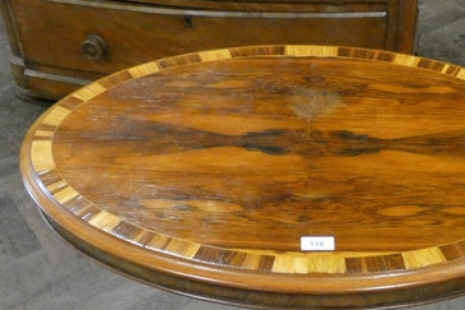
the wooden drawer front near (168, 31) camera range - 8ft
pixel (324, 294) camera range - 5ft
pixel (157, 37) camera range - 9ft
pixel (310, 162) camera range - 5ft
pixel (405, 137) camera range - 5ft
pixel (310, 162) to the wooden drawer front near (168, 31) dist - 4ft
